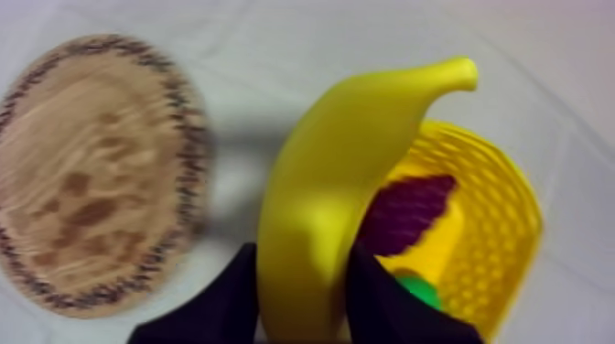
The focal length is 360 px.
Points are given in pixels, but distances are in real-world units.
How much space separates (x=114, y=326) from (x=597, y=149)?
2.132 ft

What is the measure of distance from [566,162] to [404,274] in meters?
0.28

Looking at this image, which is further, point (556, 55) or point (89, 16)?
point (556, 55)

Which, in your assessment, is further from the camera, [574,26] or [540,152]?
[574,26]

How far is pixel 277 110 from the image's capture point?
34.3cm

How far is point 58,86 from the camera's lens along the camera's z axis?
1.015ft

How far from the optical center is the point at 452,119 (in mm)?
368

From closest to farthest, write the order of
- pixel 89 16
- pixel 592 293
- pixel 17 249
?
pixel 17 249
pixel 89 16
pixel 592 293

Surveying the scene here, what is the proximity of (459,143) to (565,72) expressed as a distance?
0.970ft

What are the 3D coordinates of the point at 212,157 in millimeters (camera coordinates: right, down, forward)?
(-100, -15, 330)

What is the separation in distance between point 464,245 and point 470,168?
8.7 centimetres

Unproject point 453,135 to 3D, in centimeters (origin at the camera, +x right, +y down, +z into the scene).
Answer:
(10.5, -2.9, 26.2)

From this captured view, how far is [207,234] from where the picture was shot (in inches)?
12.67

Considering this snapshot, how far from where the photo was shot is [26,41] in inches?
12.19

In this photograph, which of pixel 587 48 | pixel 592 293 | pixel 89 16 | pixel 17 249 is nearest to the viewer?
pixel 17 249

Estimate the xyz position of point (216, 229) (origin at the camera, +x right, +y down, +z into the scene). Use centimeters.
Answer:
(-9.6, 5.2, 32.4)

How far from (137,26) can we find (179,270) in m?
0.26

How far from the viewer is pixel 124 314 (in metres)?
0.30

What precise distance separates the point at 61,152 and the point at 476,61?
18.89 inches

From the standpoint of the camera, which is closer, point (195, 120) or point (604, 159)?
point (195, 120)

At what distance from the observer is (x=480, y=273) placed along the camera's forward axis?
0.30 metres

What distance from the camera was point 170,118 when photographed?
1.048ft

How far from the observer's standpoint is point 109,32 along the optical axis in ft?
1.07
